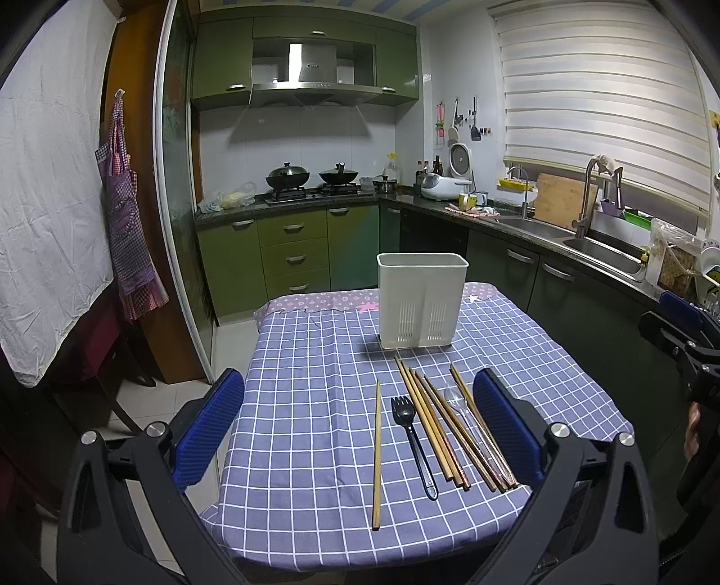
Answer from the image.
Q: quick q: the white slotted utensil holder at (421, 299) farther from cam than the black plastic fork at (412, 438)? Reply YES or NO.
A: YES
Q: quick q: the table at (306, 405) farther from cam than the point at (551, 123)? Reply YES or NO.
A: NO
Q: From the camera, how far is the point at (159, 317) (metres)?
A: about 1.13 m
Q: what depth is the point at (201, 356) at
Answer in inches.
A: about 49 in
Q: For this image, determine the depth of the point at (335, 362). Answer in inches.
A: about 18 in
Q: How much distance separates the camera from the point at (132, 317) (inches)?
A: about 39 in
